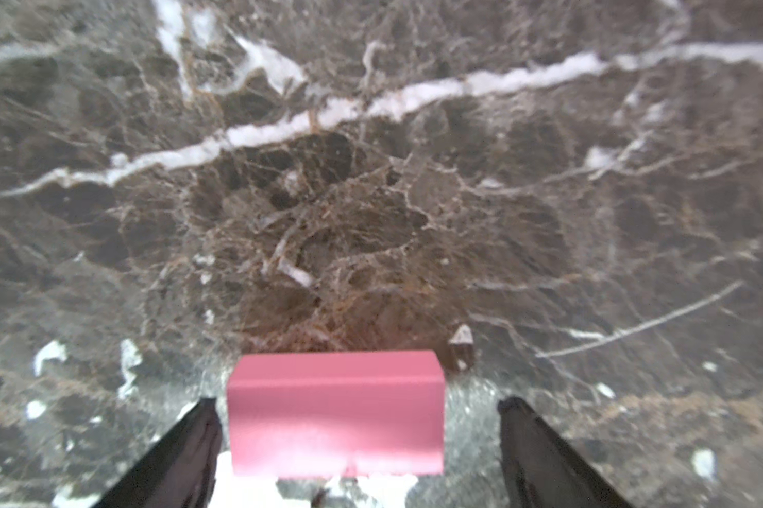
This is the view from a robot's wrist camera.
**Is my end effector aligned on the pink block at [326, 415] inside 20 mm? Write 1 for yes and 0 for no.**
1

